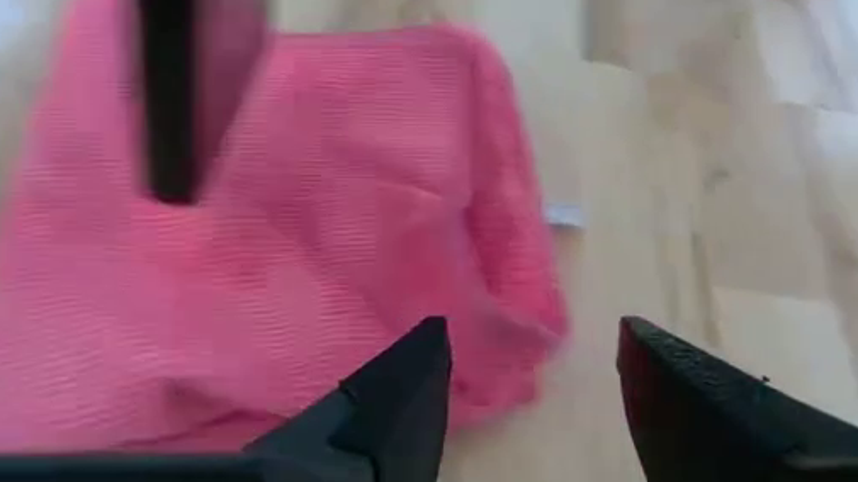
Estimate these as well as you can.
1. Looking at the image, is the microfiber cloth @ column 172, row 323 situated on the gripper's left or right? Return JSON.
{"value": "left"}
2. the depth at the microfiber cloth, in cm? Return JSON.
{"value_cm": 14.1}
